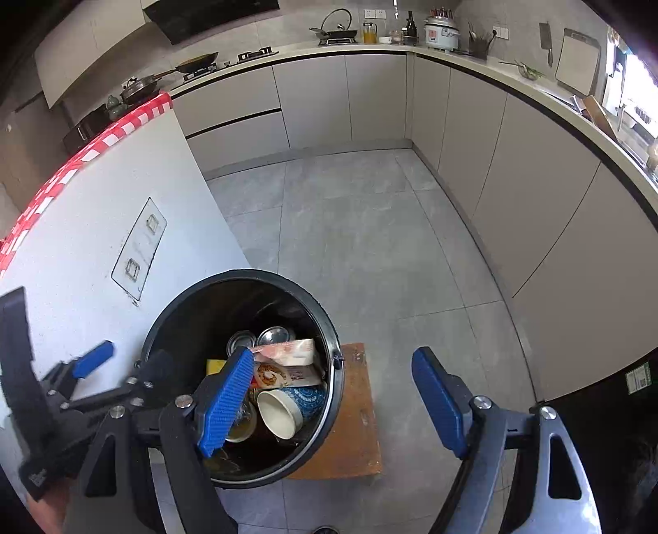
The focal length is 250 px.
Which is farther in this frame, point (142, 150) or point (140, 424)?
point (142, 150)

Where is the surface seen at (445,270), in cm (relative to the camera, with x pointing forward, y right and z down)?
(108.2, 52.5, -5.8)

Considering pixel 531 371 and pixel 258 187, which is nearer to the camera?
pixel 531 371

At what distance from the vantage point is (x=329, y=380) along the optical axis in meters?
0.213

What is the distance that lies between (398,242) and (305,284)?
49.5 cm

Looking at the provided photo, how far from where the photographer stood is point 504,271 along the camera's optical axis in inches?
35.28

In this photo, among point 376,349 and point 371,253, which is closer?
point 376,349

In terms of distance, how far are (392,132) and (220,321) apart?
1.784m

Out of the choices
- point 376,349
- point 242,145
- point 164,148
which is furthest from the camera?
point 242,145

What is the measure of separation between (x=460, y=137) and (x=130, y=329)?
4.554 feet

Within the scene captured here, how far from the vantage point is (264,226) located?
134.8cm

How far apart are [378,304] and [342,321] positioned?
165 millimetres

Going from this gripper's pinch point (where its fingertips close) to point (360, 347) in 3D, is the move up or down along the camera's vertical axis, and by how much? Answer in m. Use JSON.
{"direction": "down", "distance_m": 0.091}

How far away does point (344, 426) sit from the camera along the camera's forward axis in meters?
0.406

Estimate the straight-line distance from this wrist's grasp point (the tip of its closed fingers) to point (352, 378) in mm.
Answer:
360

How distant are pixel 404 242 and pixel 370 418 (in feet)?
3.102

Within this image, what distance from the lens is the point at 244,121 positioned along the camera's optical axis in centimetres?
138.3

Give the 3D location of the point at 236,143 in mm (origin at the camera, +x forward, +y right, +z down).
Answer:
(1522, -681, -1000)

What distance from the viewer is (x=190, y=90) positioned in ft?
3.556

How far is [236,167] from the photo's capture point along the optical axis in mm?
1700

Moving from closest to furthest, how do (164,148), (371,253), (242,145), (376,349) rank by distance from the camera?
(164,148)
(376,349)
(371,253)
(242,145)

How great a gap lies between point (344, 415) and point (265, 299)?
0.881 ft

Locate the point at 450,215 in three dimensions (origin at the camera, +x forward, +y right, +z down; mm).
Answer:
(1263, 665, -378)

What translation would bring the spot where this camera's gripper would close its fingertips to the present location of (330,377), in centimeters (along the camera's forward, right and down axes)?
(8.6, -0.2, 4.8)

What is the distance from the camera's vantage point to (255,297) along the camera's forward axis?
31.3cm

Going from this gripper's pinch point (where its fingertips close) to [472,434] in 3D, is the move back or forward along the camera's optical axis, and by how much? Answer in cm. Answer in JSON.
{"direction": "back", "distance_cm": 6.9}

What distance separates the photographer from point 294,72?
1133 mm
